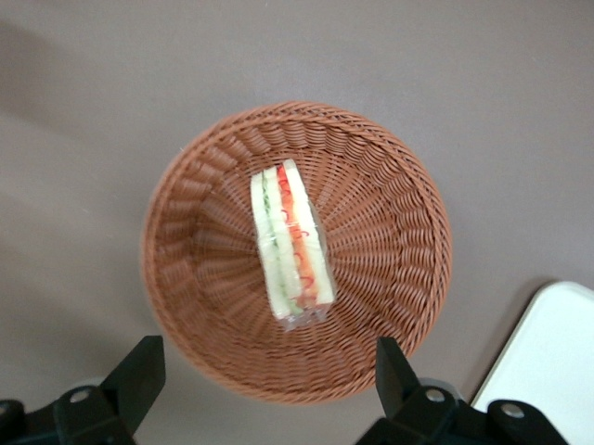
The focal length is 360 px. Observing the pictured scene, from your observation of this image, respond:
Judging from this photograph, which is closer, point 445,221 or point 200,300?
point 445,221

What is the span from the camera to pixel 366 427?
1.386 feet

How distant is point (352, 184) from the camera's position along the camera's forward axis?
1.208 ft

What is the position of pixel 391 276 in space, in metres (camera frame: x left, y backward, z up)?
(-0.096, -0.377, -0.052)

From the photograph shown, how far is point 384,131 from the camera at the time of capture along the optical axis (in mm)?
316

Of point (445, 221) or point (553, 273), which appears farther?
point (553, 273)

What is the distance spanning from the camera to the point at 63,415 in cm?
9.6

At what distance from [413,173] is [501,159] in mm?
129

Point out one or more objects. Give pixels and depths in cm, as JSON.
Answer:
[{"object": "cream tray", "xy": [557, 362], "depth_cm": 41.0}, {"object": "sandwich", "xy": [290, 246], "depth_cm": 27.7}, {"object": "reddish-brown wicker basket", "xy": [390, 214], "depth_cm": 37.2}]

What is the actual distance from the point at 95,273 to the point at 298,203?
25.4cm

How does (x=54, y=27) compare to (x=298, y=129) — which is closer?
(x=298, y=129)

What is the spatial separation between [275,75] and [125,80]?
153 millimetres

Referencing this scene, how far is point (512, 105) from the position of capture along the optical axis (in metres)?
0.37

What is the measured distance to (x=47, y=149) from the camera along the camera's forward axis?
37.5cm

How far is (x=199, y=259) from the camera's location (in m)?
0.38

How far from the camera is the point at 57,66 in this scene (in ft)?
1.19

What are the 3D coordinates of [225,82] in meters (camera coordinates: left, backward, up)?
(0.076, -0.366, 0.149)

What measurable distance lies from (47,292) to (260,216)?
10.90 inches
